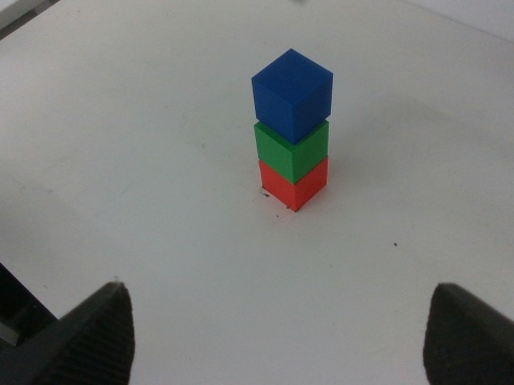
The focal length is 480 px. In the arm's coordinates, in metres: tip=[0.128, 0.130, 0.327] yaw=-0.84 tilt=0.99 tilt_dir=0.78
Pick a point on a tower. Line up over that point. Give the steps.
Tower: at (291, 127)
Where the gripper would land: below the image
Gap right in the image ≈ 0.012 m
Gap up in the image ≈ 0.239 m
Image right, in the arm's axes = (cos(yaw), sin(yaw)) = (cos(-0.84), sin(-0.84)) = (0.667, -0.745)
Image up, in the arm's axes = (-sin(yaw), cos(yaw)) = (0.745, 0.667)
Move = gap right * image right + gap up * image up = 0.012 * (0.667, -0.745) + 0.239 * (0.745, 0.667) = (0.186, 0.150) m
Target = tip + move = (0.128, 0.130) + (0.186, 0.150) = (0.314, 0.280) m
Distance to move = sqrt(0.186^2 + 0.150^2) = 0.239 m
Lined up to begin with (within 0.02 m)? 0.239 >= 0.02, so no
